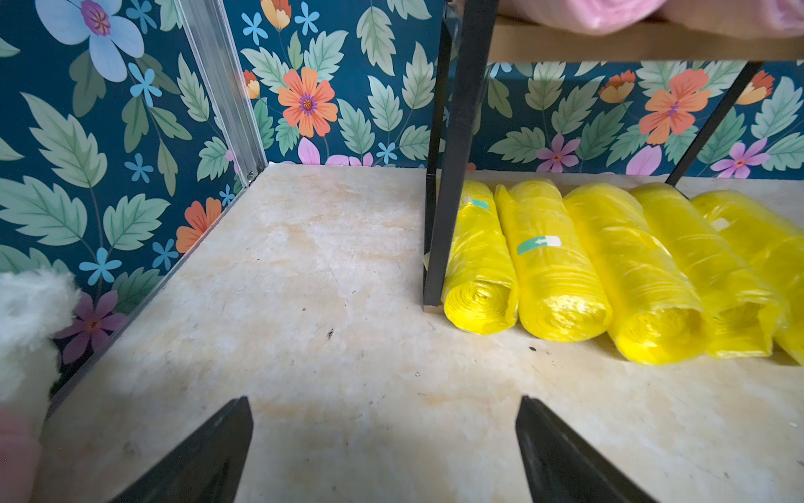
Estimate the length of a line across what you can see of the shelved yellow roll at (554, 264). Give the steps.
Actual size ≈ 13.7 cm
Opposite edges: (537, 180), (571, 341)
Size in pixels = √((571 - 537)² + (341 - 180)²) = 165 px
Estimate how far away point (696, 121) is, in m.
0.379
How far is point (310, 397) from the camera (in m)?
0.186
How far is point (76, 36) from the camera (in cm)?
25.2
